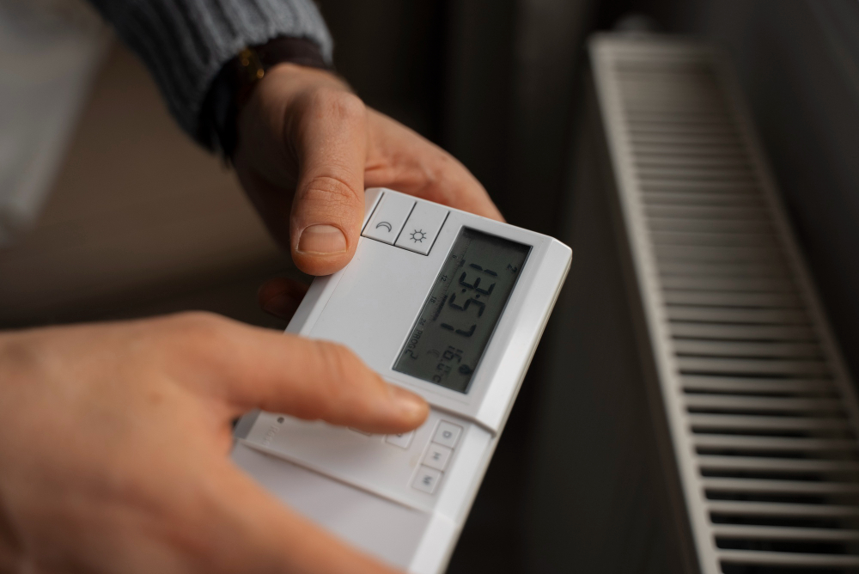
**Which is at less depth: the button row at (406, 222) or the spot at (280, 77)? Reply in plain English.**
The nearer to the camera, of the button row at (406, 222) and the spot at (280, 77), is the button row at (406, 222).

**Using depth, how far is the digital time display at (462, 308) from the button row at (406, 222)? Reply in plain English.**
A string stretched from the digital time display at (462, 308) to the button row at (406, 222) would measure 4.2 cm.

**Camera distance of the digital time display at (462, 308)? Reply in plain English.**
The estimated depth of the digital time display at (462, 308) from the camera is 31.5 cm.

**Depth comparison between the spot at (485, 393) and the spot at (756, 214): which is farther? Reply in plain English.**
Depth comparison of the spot at (485, 393) and the spot at (756, 214): the farther is the spot at (756, 214).

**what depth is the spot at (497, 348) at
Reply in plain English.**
Seen from the camera, the spot at (497, 348) lies at a depth of 30.3 cm.

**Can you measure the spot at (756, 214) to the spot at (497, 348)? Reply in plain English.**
A straight line from the spot at (756, 214) to the spot at (497, 348) would be 14.8 cm long.

